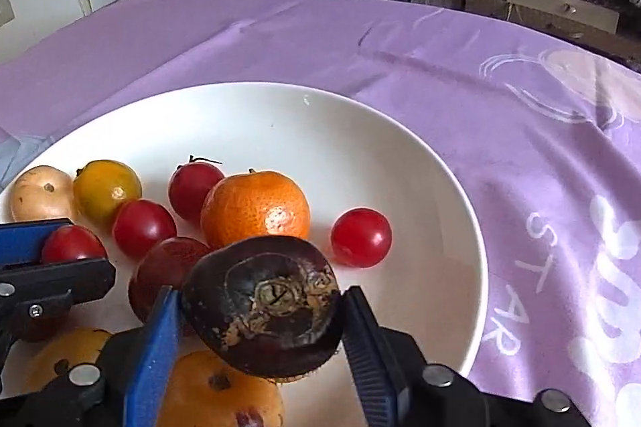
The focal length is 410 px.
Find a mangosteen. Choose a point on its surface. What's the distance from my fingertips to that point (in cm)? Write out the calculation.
Where the fingertips would meet: at (263, 307), depth ≈ 12.9 cm
Mangosteen: at (264, 306), depth ≈ 10.7 cm
Ahead = object depth - fingertip depth = 10.7 - 12.9 = -2.2 cm
Right of the fingertips ≈ 0.0 cm
Down from the fingertips ≈ -0.7 cm
Straight-line distance = √(ahead² + right² + down²) = √((-2.2)² + 0.0² + (-0.7)²) = 2.3 cm
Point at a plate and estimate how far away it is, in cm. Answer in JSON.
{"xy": [398, 170], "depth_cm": 21.0}
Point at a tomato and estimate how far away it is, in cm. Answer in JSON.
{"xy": [74, 242], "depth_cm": 15.5}
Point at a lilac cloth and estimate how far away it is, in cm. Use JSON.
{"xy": [599, 155], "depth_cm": 22.9}
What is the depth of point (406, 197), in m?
0.200
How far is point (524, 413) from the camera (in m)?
0.063
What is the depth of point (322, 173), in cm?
23.7
